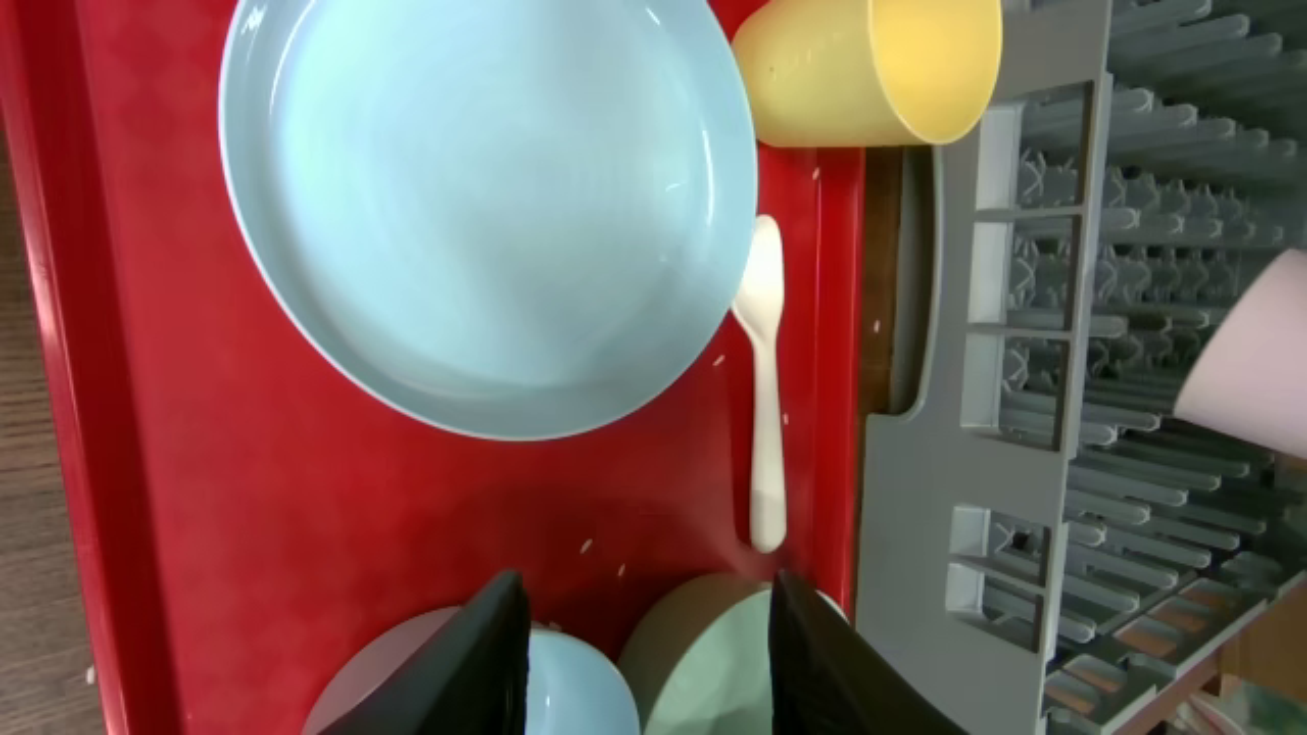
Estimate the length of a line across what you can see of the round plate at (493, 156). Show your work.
Actual size ≈ 17.7 cm
Edges: (239, 219), (752, 219)
Apparent size = 752 − 239 = 513 px
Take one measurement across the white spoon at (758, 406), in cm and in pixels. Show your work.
Actual size ≈ 15.3 cm
Edges: (757, 219), (760, 550)
Apparent size = √((760 − 757)² + (550 − 219)²) = 331 px
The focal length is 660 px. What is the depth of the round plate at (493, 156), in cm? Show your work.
Distance = focal length × actual size ÷ apparent size = 660 × 17.7 ÷ 513 = 22.8 cm
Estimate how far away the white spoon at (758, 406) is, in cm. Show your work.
Distance = focal length × actual size ÷ apparent size = 660 × 15.3 ÷ 331 = 30.5 cm
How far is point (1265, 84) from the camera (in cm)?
43.9
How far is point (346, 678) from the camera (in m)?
0.213
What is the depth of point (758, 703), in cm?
30.5
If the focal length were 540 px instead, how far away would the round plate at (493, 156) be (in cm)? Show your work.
Distance = focal length × actual size ÷ apparent size = 540 × 17.7 ÷ 513 = 18.6 cm
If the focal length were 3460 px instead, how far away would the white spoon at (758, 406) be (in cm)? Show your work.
Distance = focal length × actual size ÷ apparent size = 3460 × 15.3 ÷ 331 = 159.9 cm
